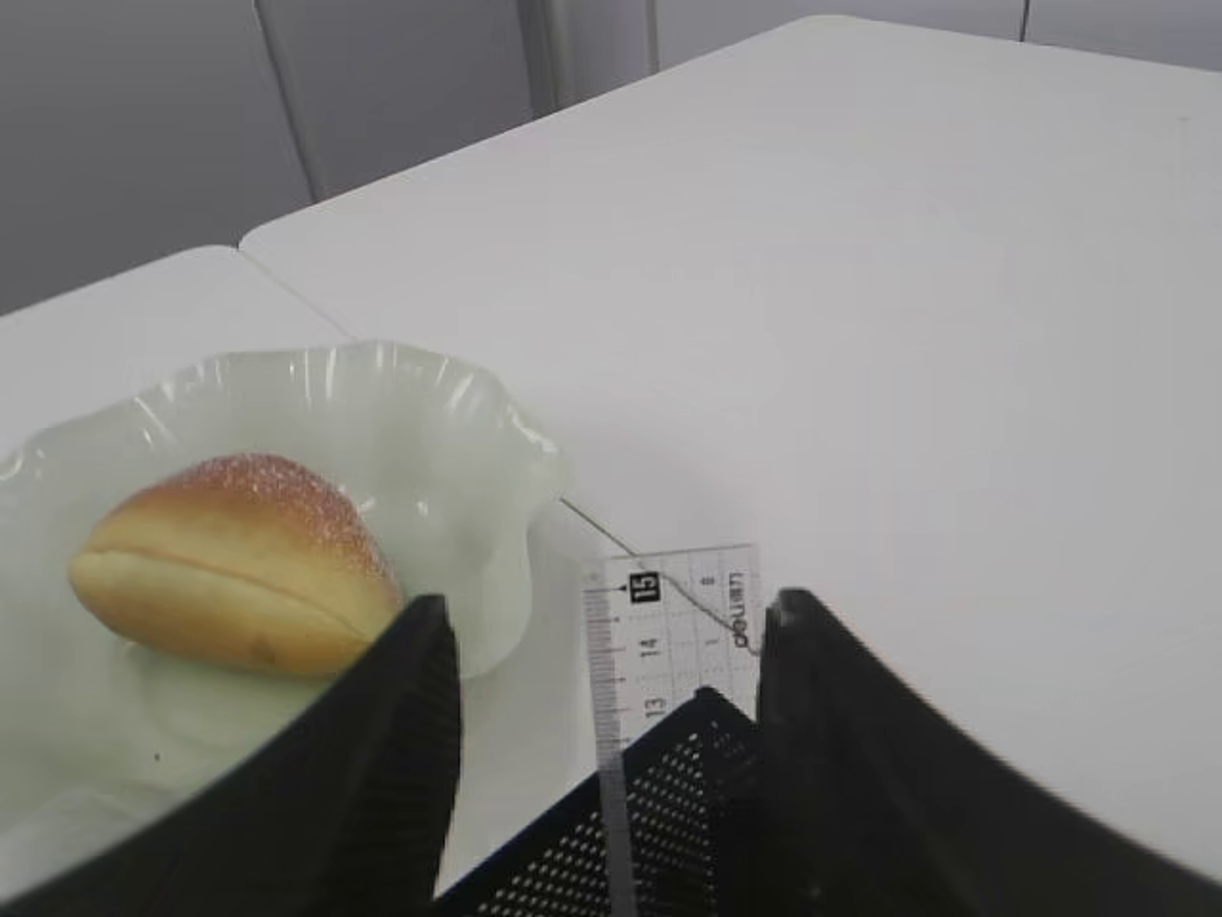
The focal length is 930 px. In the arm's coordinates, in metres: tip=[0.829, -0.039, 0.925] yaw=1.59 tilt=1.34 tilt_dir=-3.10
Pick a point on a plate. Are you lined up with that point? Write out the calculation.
Plate: at (461, 461)
Going straight down, the gripper lands at: (637, 900)
Gap right in the picture ≈ -0.062 m
Gap up in the picture ≈ 0.197 m
Picture right, in the arm's axes = (cos(yaw), sin(yaw)) = (cos(1.59), sin(1.59)) = (-0.019, 1.000)
Picture up, in the arm's axes = (-sin(yaw), cos(yaw)) = (-1.000, -0.019)
Move = gap right * picture right + gap up * picture up = -0.062 * (-0.019, 1.000) + 0.197 * (-1.000, -0.019) = (-0.196, -0.066) m
Target = tip + move = (0.829, -0.039) + (-0.196, -0.066) = (0.633, -0.105) m
Length of the move = sqrt((-0.196)^2 + (-0.066)^2) = 0.207 m
Lined up (within 0.02 m)? 0.207 >= 0.02, so no
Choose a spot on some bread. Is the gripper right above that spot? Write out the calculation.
Bread: at (235, 562)
Going straight down, the gripper lands at: (637, 900)
Gap right in the picture ≈ -0.119 m
Gap up in the picture ≈ 0.123 m
Picture right, in the arm's axes = (cos(yaw), sin(yaw)) = (cos(1.59), sin(1.59)) = (-0.019, 1.000)
Picture up, in the arm's axes = (-sin(yaw), cos(yaw)) = (-1.000, -0.019)
Move = gap right * picture right + gap up * picture up = -0.119 * (-0.019, 1.000) + 0.123 * (-1.000, -0.019) = (-0.121, -0.121) m
Target = tip + move = (0.829, -0.039) + (-0.121, -0.121) = (0.708, -0.160) m
Length of the move = sqrt((-0.121)^2 + (-0.121)^2) = 0.171 m
Lined up (within 0.02 m)? 0.171 >= 0.02, so no
